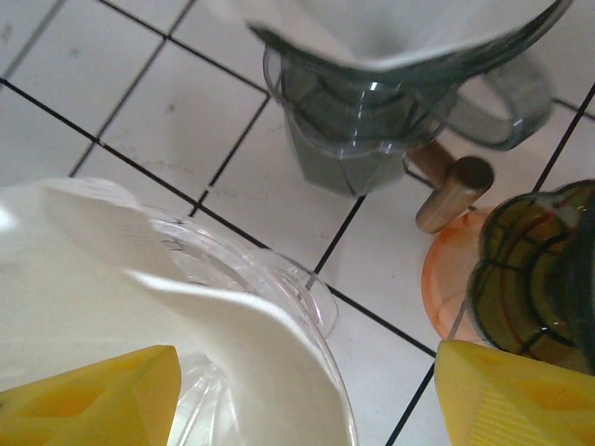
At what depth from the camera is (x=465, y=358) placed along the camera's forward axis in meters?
0.077

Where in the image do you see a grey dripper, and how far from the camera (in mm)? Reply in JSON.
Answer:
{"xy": [363, 121], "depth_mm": 167}

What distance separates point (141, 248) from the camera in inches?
2.78

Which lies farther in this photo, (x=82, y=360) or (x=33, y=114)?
(x=33, y=114)

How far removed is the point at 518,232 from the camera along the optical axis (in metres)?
0.159

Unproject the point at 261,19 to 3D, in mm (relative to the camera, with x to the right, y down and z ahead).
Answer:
(-8, -48, 84)

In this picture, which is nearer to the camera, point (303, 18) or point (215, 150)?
point (303, 18)

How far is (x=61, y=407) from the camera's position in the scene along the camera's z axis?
0.233ft

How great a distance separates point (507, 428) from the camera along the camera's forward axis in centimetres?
6.2

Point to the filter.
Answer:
(139, 279)

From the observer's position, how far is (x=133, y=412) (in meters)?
0.070

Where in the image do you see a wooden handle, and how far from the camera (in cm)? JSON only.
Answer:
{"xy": [456, 190], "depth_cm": 17.1}

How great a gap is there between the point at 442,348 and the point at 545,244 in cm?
10.4

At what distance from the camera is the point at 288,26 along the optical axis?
0.087 meters

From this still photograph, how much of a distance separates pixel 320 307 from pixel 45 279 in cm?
19.2

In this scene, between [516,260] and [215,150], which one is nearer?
[516,260]

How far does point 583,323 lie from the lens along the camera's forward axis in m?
0.086

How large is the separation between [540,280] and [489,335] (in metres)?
0.033

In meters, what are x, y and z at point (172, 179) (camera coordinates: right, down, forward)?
(-0.094, -0.035, 0.276)

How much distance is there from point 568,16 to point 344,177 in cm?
20.9

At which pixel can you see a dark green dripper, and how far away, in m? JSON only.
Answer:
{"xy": [539, 269], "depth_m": 0.158}
